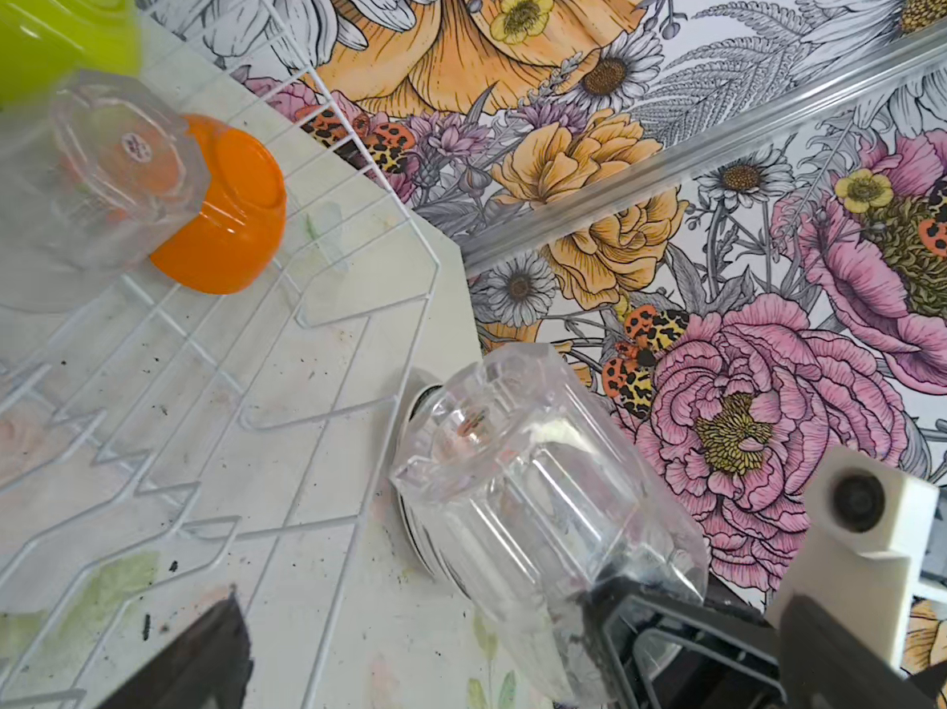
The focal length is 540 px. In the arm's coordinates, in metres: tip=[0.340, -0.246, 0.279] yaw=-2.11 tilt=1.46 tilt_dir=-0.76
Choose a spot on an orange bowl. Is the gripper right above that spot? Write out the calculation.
Orange bowl: pixel (217, 254)
Going straight down, the gripper lands: left of the image
Offset right in the image ≈ -0.005 m (measured in the arm's xy plane; from this camera angle, the point appears right of the landing spot)
Offset up in the image ≈ 0.246 m
Image right, in the arm's axes = (cos(yaw), sin(yaw)) = (cos(-2.11), sin(-2.11)) = (-0.513, -0.858)
Image up, in the arm's axes = (-sin(yaw), cos(yaw)) = (0.858, -0.513)
Move = offset right × image right + offset up × image up = -0.005 × (-0.513, -0.858) + 0.246 × (0.858, -0.513) = (0.214, -0.122) m
Goal = tip + move = (0.340, -0.246) + (0.214, -0.122) = (0.554, -0.368) m
Distance to move = √(0.214² + (-0.122)²) = 0.246 m
Lined up (within 0.02 m)? 0.246 ≥ 0.02, so no
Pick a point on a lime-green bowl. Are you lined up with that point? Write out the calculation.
Lime-green bowl: pixel (57, 24)
Going straight down, the gripper lands: left of the image
Offset right in the image ≈ -0.131 m (measured in the arm's xy plane; from this camera angle, the point appears right of the landing spot)
Offset up in the image ≈ 0.260 m
Image right, in the arm's axes = (cos(yaw), sin(yaw)) = (cos(-2.11), sin(-2.11)) = (-0.513, -0.858)
Image up, in the arm's axes = (-sin(yaw), cos(yaw)) = (0.858, -0.513)
Move = offset right × image right + offset up × image up = -0.131 × (-0.513, -0.858) + 0.260 × (0.858, -0.513) = (0.290, -0.021) m
Goal = tip + move = (0.340, -0.246) + (0.290, -0.021) = (0.630, -0.267) m
Distance to move = √(0.290² + (-0.021)²) = 0.291 m
Lined up (within 0.02 m)? 0.291 ≥ 0.02, so no
